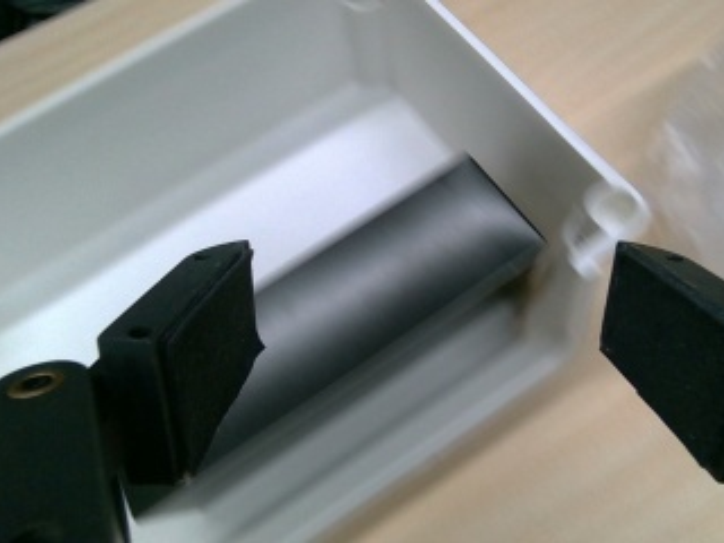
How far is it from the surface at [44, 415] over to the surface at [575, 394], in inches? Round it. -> Close to 8 in.
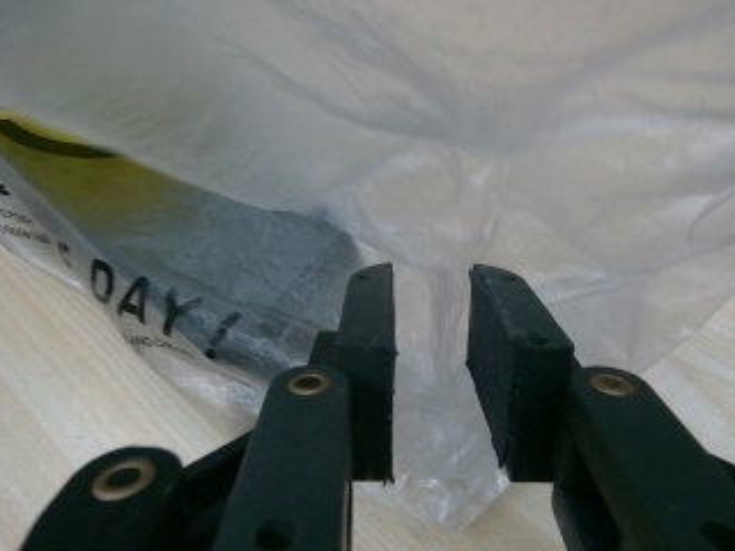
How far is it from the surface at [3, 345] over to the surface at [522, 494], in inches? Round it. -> Close to 8 in.
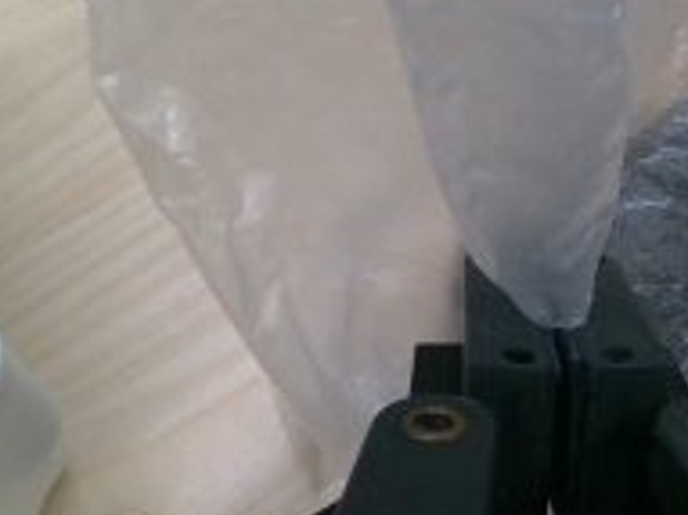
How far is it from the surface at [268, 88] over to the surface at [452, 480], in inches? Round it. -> Close to 3 in.
